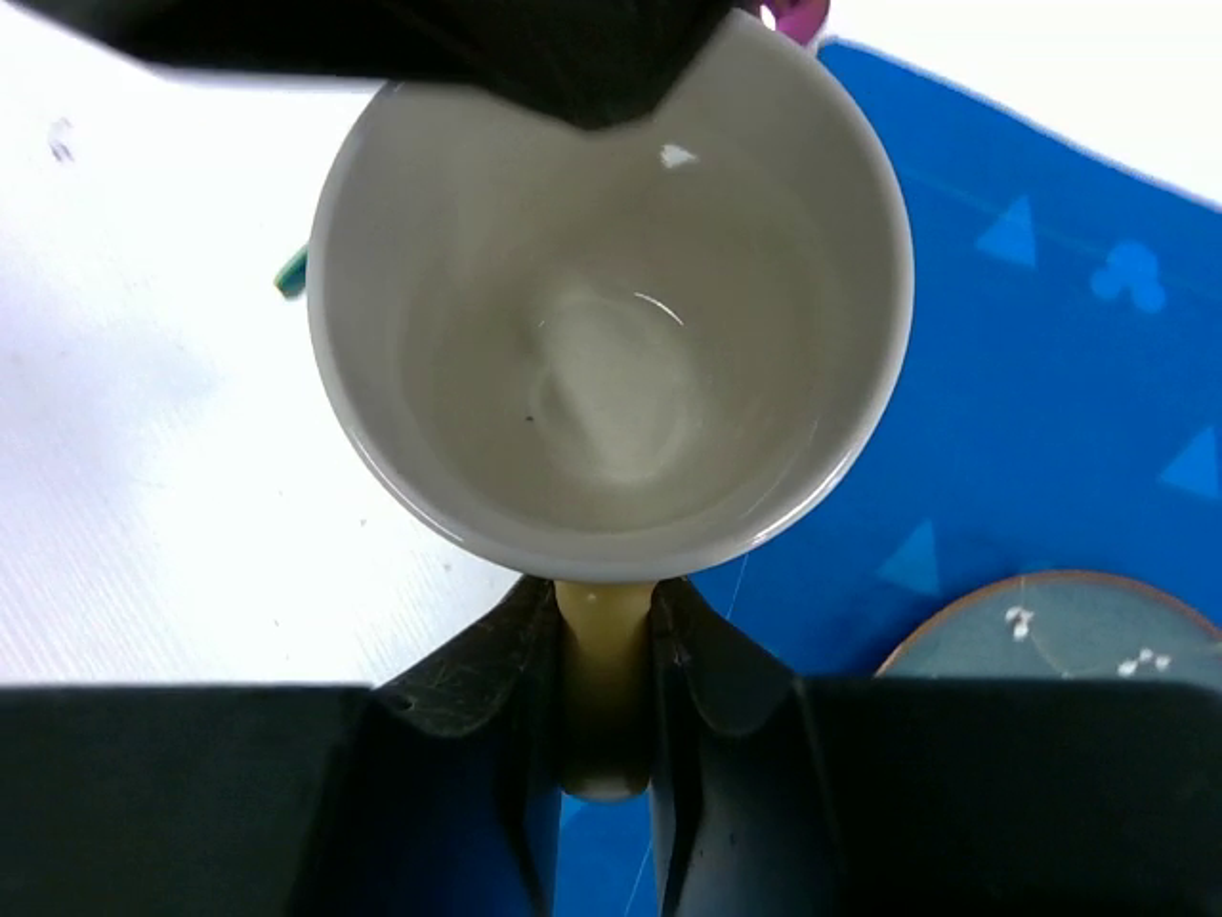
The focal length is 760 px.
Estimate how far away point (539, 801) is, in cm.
8.5
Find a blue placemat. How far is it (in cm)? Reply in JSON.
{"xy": [1045, 438], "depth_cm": 33.6}
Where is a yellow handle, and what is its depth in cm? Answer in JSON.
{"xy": [604, 658], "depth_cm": 11.5}
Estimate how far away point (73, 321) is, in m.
0.303
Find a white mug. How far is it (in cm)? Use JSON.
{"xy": [608, 352], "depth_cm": 15.4}
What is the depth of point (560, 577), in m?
0.104
